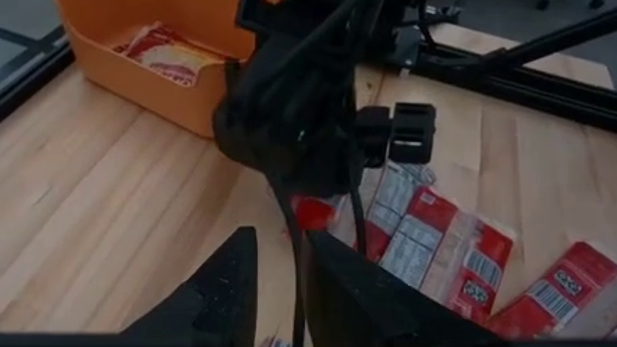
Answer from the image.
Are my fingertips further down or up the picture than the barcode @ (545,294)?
Up.
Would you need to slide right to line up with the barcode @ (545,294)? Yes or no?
Yes.
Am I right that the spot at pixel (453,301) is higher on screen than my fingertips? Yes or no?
No.
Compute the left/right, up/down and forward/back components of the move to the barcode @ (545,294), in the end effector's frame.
26.2 centimetres right, 18.6 centimetres down, 24.7 centimetres forward.
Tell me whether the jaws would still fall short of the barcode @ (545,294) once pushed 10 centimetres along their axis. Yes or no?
Yes.
